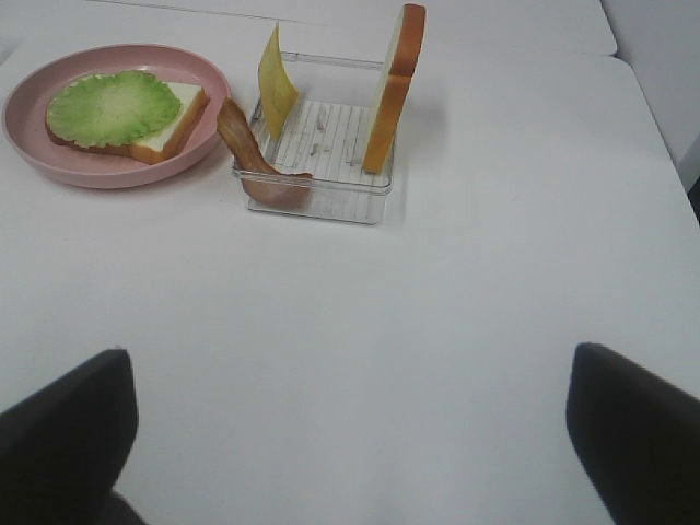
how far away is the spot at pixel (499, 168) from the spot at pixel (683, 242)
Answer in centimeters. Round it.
about 17 cm

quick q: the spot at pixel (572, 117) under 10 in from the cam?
no

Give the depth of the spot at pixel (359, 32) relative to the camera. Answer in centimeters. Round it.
about 69 cm

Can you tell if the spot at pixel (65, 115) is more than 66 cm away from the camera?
no

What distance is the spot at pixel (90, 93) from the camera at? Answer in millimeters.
about 530 mm

